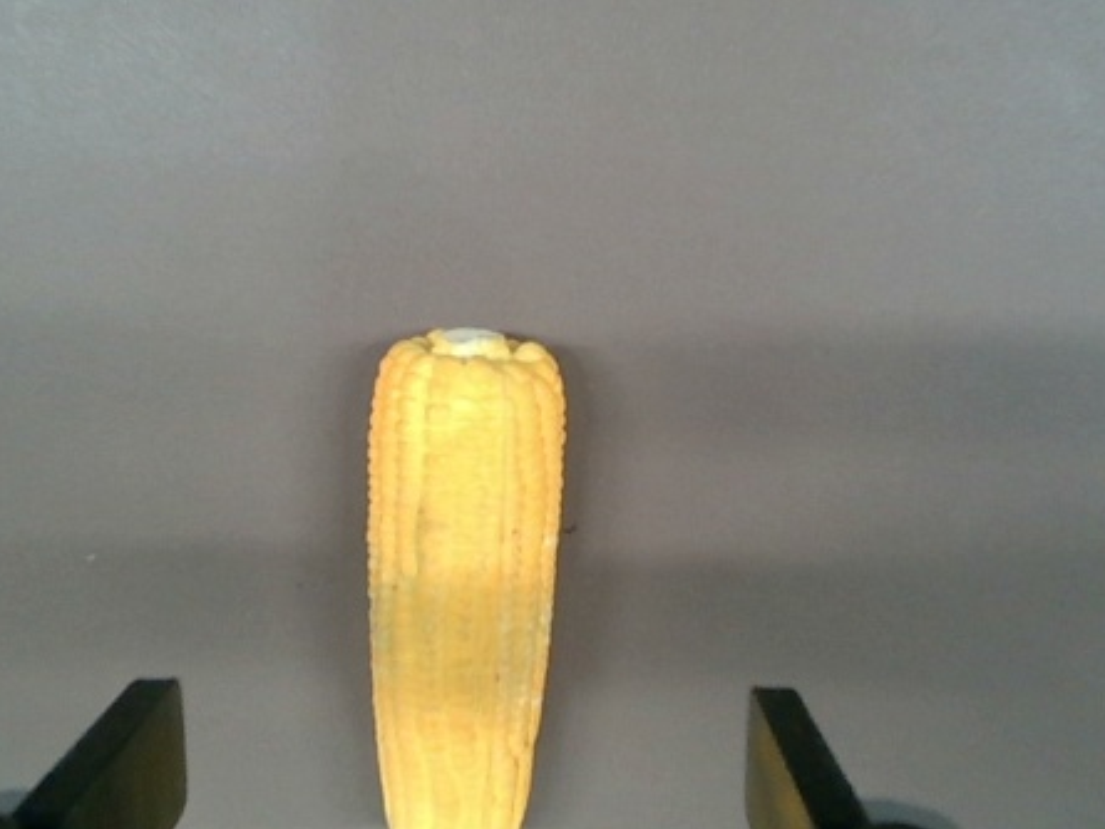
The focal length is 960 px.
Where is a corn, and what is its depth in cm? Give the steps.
Location: (468, 410)
Opposite edges: (370, 602), (548, 610)
Size in pixels = sqrt((548 - 370)^2 + (610 - 602)^2) = 178 px
Actual size: about 4.7 cm
Distance = focal length * actual size / size in pixels = 960 * 4.7 / 178 = 25.3 cm
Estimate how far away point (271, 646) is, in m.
0.29
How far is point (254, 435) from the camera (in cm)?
28.1
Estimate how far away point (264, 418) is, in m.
0.28
